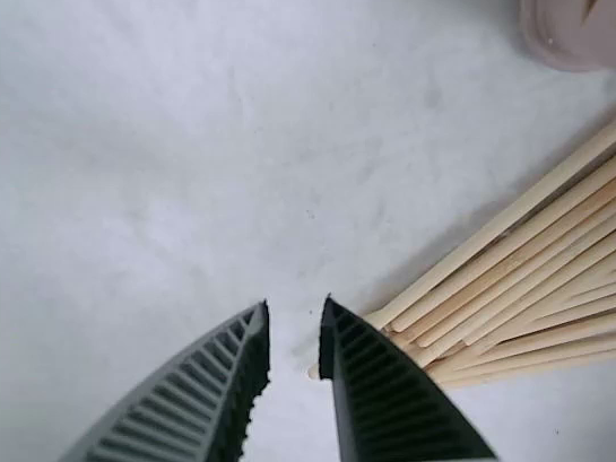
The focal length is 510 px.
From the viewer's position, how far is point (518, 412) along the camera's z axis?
0.761 ft

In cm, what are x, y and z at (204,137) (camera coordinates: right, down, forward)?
(-3.4, -3.1, 16.7)

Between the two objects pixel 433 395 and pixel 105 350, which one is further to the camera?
pixel 105 350

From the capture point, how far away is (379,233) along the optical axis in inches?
7.34

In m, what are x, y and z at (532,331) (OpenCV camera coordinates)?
(0.091, 0.041, 0.209)

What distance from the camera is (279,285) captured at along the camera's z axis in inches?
7.71

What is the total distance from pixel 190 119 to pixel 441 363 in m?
0.142

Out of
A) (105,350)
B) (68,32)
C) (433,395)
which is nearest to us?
(433,395)

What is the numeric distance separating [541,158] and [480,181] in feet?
0.069

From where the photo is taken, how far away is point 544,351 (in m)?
0.215

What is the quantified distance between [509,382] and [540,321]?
35 millimetres

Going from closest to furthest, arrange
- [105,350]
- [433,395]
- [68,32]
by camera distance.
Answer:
1. [433,395]
2. [68,32]
3. [105,350]

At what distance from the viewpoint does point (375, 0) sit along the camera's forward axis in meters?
0.149

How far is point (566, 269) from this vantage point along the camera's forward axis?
0.194 metres

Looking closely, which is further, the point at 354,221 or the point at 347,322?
the point at 354,221

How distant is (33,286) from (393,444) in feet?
0.524

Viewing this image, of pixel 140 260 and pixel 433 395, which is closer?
pixel 433 395

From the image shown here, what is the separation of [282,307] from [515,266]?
0.296ft

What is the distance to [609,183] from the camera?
0.582 ft

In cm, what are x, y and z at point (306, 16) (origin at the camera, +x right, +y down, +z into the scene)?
(0.0, -6.3, 15.0)

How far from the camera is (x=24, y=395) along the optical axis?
0.716ft

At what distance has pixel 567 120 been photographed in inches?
6.63

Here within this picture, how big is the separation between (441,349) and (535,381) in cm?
4.7
